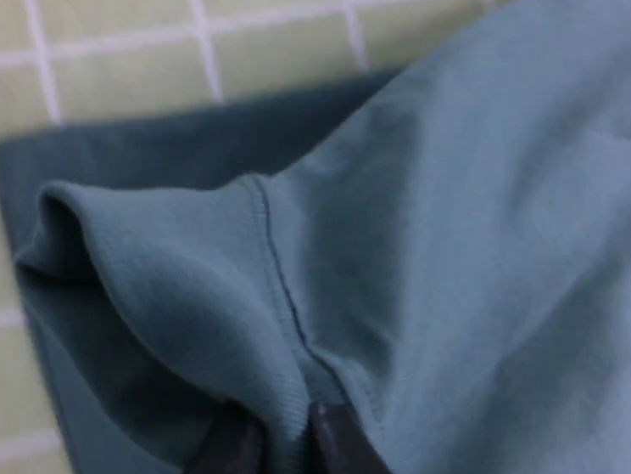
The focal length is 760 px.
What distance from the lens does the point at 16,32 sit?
0.23 metres

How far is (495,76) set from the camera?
233mm

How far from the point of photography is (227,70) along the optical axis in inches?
9.45

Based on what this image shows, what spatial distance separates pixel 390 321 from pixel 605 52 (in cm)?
12.0

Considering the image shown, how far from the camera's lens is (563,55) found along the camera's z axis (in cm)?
24.5

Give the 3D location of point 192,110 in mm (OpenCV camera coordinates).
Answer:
(-38, -39, 236)

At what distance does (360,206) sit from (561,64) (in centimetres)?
8.7

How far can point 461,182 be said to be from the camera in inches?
8.64

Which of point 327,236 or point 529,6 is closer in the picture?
point 327,236

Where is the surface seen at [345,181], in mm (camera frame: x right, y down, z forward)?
(8, -15, 212)

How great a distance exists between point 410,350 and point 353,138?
0.06m

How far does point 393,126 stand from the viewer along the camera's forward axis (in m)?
0.22

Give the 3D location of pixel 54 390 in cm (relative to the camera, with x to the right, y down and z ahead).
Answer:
(-7.4, 4.3, 21.2)

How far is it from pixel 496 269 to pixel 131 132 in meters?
0.12

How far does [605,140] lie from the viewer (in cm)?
24.3

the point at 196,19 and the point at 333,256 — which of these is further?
the point at 196,19

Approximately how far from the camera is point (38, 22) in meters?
0.23

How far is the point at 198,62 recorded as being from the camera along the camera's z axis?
0.781ft

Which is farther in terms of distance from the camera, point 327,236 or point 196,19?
point 196,19

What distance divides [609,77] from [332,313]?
0.409ft

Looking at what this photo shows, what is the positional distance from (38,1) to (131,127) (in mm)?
47
